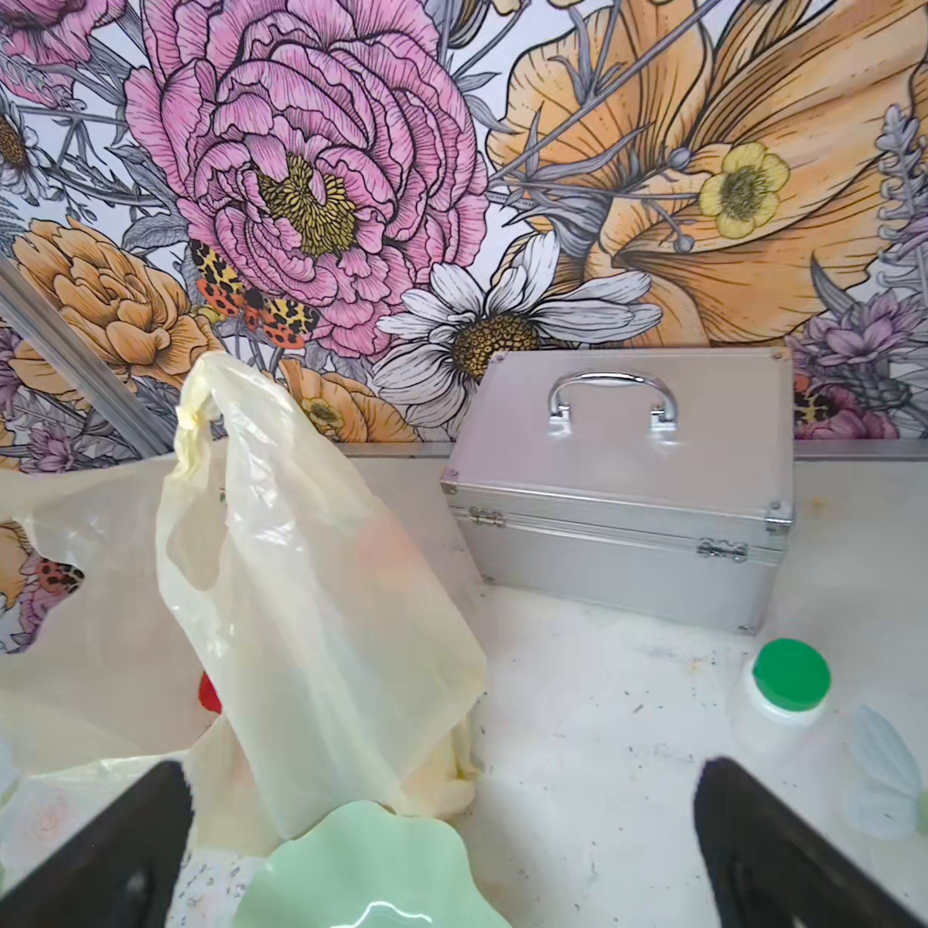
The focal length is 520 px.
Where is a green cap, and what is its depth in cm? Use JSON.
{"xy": [789, 671], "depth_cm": 32.8}
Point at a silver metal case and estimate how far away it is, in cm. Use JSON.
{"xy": [619, 497], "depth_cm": 37.5}
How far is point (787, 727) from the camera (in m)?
0.336
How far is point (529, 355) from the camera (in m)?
0.492
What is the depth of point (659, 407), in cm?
39.4
